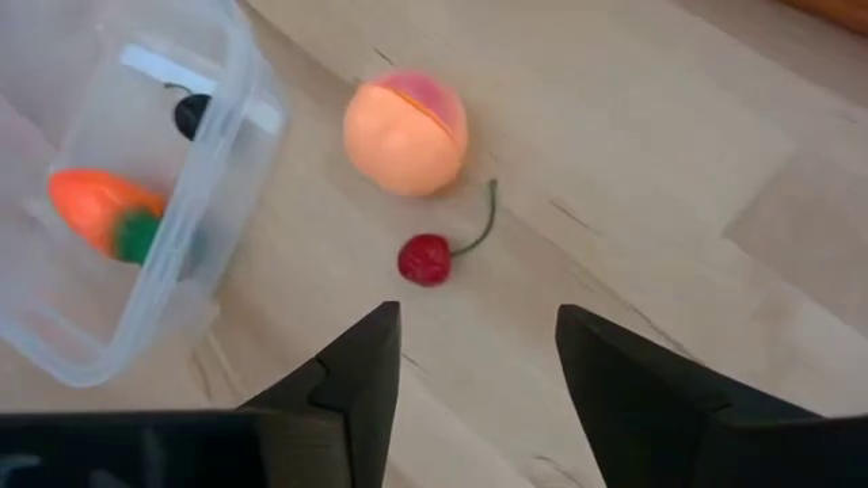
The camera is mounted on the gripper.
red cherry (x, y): <423, 258>
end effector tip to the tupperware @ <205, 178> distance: 0.125 m
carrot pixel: <103, 209>
